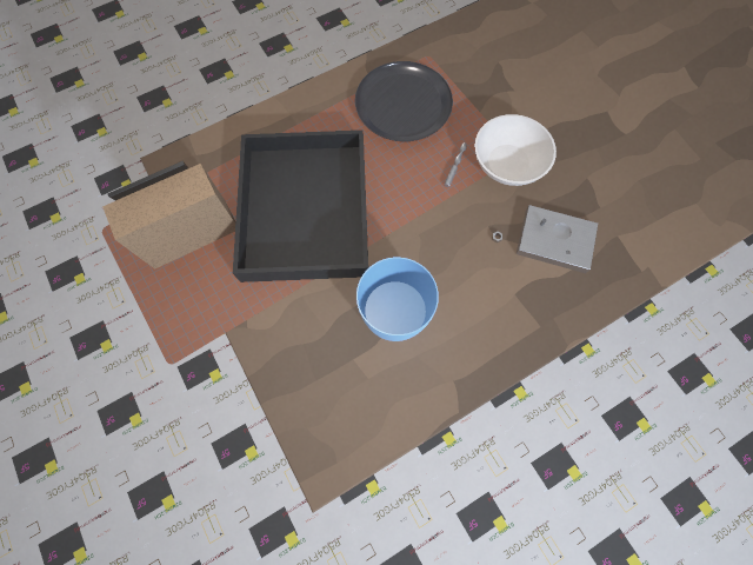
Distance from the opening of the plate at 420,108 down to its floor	0.4 inches
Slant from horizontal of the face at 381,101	0°
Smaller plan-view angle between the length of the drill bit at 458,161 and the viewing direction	25°
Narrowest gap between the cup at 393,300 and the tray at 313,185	0.5 inches
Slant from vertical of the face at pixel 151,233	0°
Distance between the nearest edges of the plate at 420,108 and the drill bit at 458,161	1.5 inches
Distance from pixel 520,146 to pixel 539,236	5.8 inches
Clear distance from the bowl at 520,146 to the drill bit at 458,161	0.8 inches
